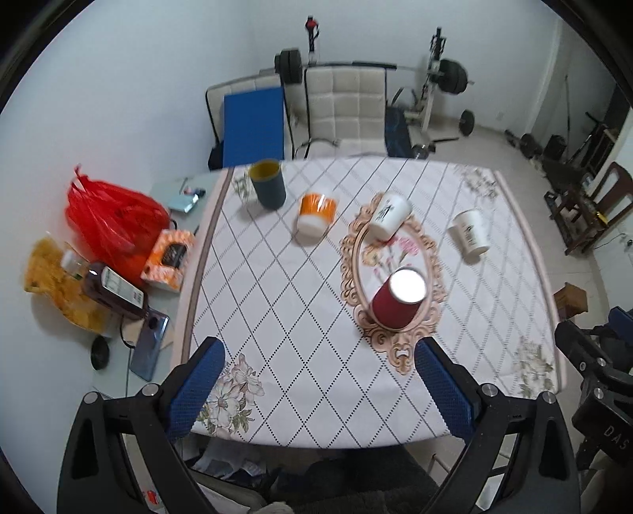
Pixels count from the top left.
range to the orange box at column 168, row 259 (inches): 18.6
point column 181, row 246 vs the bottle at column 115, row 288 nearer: bottle at column 115, row 288
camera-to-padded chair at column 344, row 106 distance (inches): 41.6
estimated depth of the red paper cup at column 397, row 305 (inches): 14.0
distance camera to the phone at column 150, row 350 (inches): 16.6
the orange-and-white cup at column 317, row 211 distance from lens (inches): 19.0
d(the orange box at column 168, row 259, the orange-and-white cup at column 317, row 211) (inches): 13.7
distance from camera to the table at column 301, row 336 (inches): 17.1
